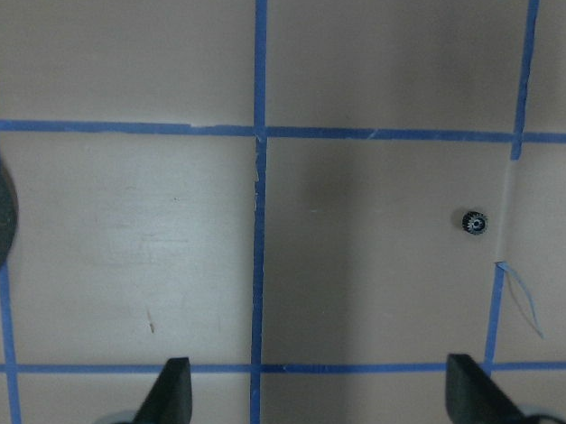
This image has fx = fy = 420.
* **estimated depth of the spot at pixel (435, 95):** 15.1 in
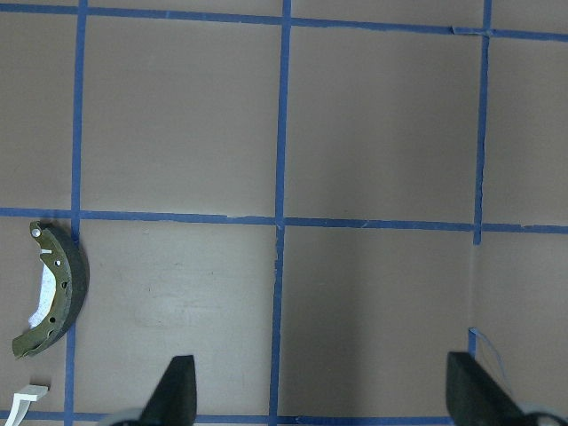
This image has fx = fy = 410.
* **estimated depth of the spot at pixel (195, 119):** 19.2 in
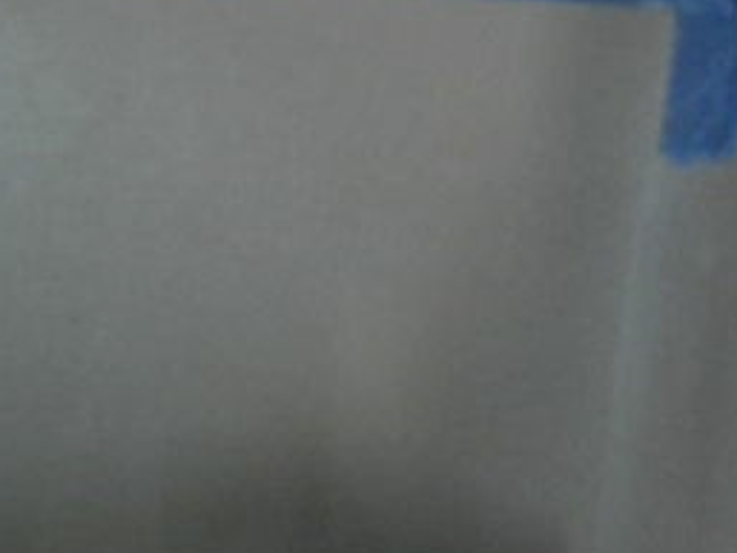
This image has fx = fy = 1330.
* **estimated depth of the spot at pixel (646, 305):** 6.2 in
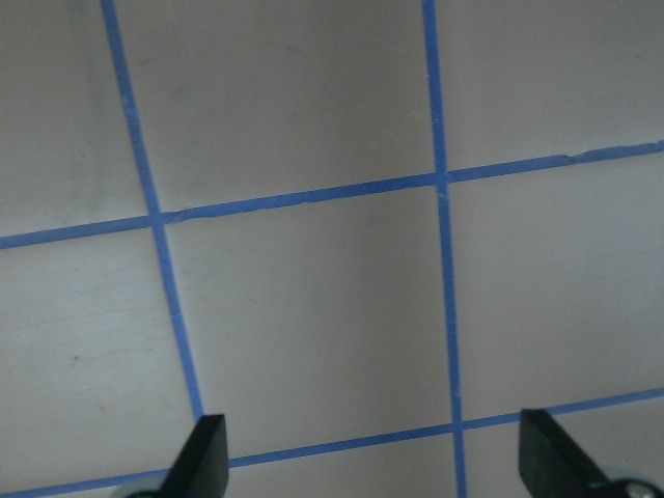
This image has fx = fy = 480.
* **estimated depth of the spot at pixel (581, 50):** 15.1 in
